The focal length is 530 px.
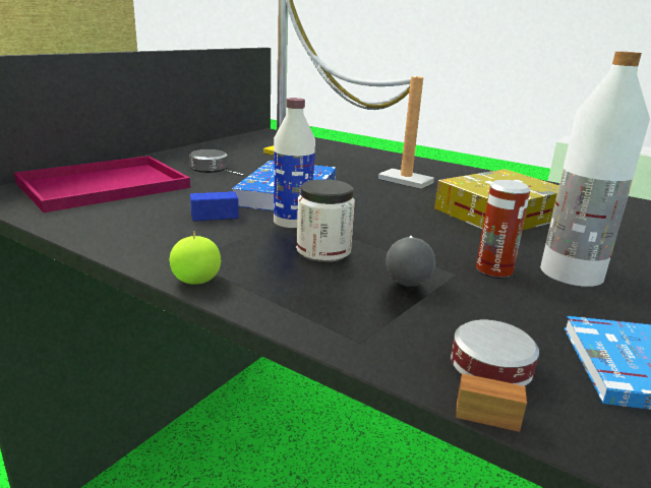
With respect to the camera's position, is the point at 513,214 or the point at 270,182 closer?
the point at 513,214

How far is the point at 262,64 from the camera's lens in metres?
1.59

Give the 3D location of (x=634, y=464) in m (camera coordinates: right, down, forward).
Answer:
(0.261, 0.186, 0.452)

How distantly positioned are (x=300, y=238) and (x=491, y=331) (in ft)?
1.07

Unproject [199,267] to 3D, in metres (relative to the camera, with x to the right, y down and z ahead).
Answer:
(-0.160, 0.030, 0.676)

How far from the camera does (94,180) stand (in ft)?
3.59

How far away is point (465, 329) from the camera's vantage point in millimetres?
570

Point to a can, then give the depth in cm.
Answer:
(494, 352), 53.4 cm

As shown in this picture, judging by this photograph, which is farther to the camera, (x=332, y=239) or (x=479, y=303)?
(x=332, y=239)

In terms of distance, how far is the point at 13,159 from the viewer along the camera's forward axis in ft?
3.46

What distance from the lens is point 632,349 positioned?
0.58m

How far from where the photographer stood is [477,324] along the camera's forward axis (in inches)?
22.85

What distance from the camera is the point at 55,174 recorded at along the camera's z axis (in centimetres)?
109.9

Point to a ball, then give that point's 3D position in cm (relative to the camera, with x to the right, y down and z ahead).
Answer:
(410, 261), at (11.0, 2.3, 69.3)

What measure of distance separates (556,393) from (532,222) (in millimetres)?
487

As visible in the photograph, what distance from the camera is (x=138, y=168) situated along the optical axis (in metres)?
1.19

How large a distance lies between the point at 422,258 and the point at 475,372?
19.7 cm

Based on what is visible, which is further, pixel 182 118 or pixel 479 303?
pixel 182 118

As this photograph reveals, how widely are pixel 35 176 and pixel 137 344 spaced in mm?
566

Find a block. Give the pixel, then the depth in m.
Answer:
[214, 205], 0.917 m
